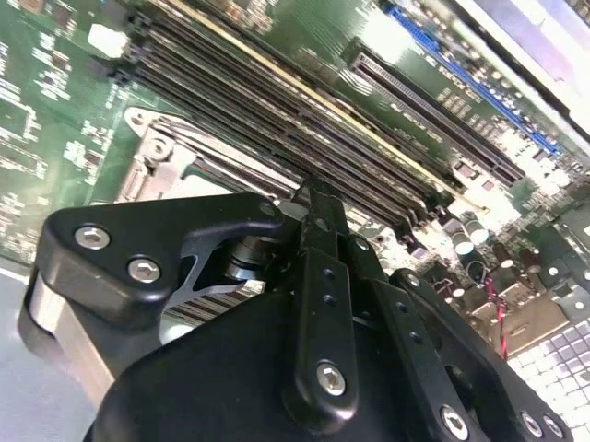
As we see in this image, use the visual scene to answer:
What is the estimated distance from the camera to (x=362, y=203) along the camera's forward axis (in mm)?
172

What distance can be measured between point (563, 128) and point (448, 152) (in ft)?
0.273

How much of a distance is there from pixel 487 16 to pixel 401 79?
0.069 meters

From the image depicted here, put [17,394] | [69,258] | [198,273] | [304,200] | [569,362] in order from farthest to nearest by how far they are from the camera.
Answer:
[17,394]
[569,362]
[304,200]
[198,273]
[69,258]

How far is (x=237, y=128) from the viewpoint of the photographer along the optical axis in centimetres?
14.9

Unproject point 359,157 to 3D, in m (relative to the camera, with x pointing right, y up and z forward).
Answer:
(0.029, 0.027, 0.157)

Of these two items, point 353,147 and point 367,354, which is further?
point 353,147

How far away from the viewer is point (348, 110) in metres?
0.145

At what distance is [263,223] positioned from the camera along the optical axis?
0.104m

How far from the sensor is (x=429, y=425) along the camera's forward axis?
6.1 cm

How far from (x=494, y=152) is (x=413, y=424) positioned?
120mm

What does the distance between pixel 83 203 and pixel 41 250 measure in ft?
0.401

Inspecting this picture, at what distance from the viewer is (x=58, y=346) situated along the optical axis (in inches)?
2.93

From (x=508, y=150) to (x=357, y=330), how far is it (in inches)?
4.59

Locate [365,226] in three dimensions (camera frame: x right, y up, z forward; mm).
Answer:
(36, -4, 182)

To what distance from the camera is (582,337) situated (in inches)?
6.46

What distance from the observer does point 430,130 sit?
14.4cm

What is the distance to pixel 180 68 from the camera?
0.440ft

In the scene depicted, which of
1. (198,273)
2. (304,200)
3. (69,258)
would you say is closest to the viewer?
(69,258)

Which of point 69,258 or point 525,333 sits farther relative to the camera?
point 525,333

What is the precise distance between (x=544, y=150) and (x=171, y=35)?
0.513 feet

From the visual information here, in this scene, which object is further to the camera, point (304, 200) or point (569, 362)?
point (569, 362)

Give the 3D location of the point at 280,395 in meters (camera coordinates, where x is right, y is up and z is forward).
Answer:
(-0.002, -0.030, 0.063)
